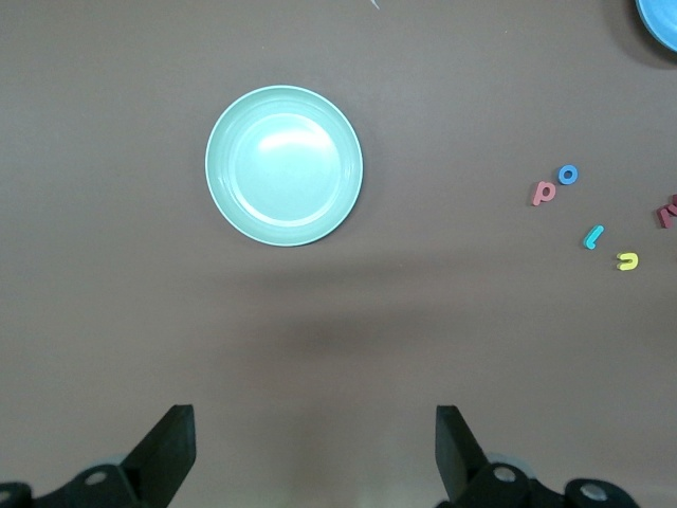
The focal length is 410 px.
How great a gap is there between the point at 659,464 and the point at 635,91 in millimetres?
544

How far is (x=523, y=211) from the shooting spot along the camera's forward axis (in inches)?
21.45

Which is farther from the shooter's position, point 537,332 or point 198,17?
point 537,332

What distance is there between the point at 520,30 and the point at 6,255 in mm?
741

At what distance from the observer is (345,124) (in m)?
0.502

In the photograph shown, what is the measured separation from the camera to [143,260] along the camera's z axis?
562mm

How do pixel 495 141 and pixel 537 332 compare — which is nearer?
pixel 495 141

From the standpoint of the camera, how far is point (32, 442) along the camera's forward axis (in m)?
0.621

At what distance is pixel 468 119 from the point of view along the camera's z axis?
522 mm

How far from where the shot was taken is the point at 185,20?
1.646 ft

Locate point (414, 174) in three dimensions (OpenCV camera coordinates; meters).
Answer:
(0.094, -0.111, 0.536)

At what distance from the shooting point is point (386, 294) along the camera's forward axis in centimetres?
56.9

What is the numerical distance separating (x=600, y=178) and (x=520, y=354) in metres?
0.261

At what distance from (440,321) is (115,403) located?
1.621 feet

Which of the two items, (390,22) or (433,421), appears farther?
(433,421)

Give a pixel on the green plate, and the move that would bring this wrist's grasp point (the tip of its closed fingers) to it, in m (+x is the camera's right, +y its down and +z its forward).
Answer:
(282, 164), offset (-0.066, -0.184, 0.366)

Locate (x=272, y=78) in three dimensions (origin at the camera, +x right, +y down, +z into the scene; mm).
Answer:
(-88, -227, 515)

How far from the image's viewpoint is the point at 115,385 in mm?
601
